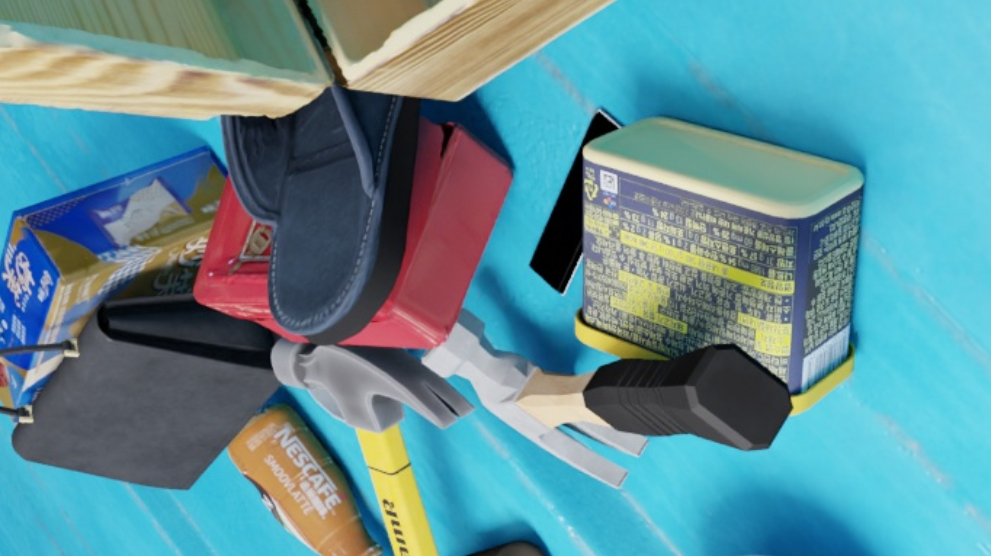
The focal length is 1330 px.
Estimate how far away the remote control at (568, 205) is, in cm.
74.4
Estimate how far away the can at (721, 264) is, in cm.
65.0
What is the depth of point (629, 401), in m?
0.635
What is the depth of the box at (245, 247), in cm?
77.6
